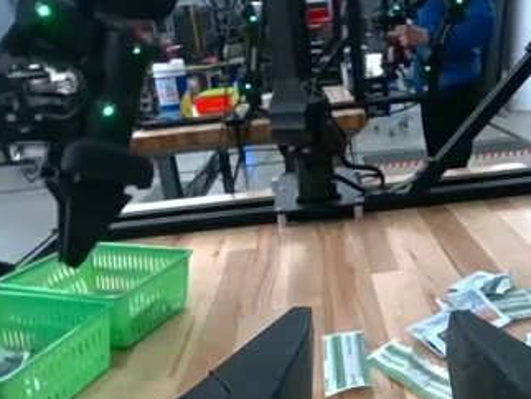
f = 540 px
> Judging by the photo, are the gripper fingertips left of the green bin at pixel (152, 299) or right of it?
Right.
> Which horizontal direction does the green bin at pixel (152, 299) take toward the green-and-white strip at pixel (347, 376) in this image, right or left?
Right.
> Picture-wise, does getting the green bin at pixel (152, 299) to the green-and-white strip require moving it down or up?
Down.
